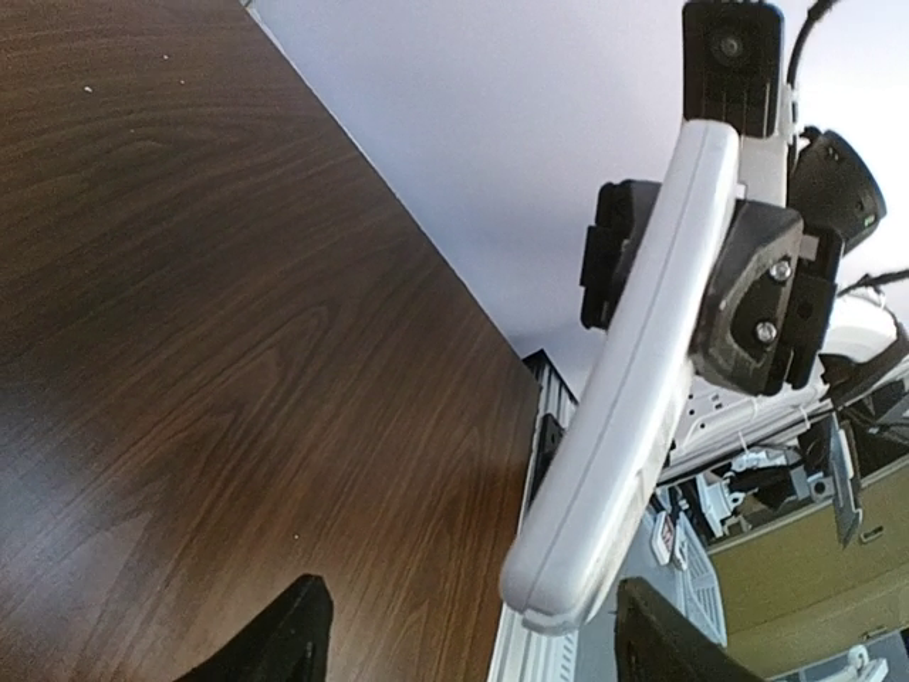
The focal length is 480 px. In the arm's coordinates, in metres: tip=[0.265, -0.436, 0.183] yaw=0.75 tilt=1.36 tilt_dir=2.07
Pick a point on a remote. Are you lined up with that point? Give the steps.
Remote: at (625, 384)
Spot straight below the gripper: (472, 604)
Gap right in the picture ~ -0.012 m (as if seen from straight overhead; perspective puts the point's pixel right of the landing spot)
Gap up in the picture ~ 0.028 m
Picture right, in the arm's axes = (cos(yaw), sin(yaw)) = (cos(0.75), sin(0.75)) = (0.732, 0.682)
Picture up, in the arm's axes = (-sin(yaw), cos(yaw)) = (-0.682, 0.732)
Move = gap right * picture right + gap up * picture up = -0.012 * (0.732, 0.682) + 0.028 * (-0.682, 0.732) = (-0.028, 0.012) m
Target = tip + move = (0.265, -0.436) + (-0.028, 0.012) = (0.237, -0.424) m
Distance to move = sqrt((-0.028)**2 + 0.012**2) = 0.030 m
Lined up (within 0.02 m)? 0.030 >= 0.02, so no
